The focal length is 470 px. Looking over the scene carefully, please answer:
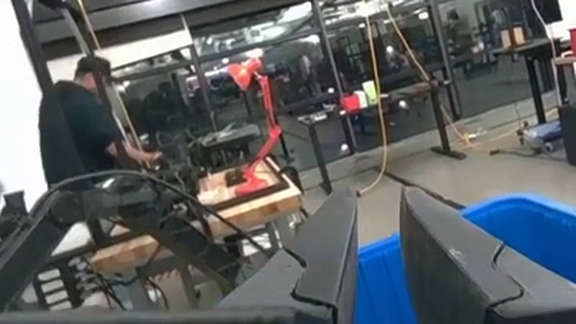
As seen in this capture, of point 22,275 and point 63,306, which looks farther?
point 63,306

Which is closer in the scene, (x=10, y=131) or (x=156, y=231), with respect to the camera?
(x=156, y=231)

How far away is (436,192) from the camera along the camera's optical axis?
12.639 ft

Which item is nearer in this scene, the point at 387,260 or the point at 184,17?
the point at 387,260

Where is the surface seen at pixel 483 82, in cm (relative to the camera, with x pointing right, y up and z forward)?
(230.6, 93.2, 522.5)

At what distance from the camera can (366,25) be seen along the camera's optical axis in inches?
201.76

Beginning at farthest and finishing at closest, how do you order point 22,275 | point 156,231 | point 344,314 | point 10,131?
point 10,131
point 156,231
point 22,275
point 344,314

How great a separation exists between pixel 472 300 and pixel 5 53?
104.57 inches

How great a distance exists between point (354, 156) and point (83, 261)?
367.6 cm

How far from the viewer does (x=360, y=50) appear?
5158mm

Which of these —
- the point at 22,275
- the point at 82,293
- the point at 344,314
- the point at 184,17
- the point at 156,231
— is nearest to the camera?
the point at 344,314

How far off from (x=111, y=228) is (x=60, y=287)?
295 millimetres

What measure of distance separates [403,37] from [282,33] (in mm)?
1359

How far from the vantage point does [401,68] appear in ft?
16.98

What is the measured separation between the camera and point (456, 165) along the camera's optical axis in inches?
174.43

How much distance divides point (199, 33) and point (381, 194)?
8.577 ft

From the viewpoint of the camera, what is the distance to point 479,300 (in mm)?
63

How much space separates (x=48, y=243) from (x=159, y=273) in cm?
134.1

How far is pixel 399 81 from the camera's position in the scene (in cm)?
519.3

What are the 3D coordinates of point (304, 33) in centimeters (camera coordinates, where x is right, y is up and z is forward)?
(19.3, 142.8, 512.8)

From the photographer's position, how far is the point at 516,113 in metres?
5.21

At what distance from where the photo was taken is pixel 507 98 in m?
5.24

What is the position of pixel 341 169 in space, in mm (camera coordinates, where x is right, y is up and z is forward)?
(611, -81, 5191)
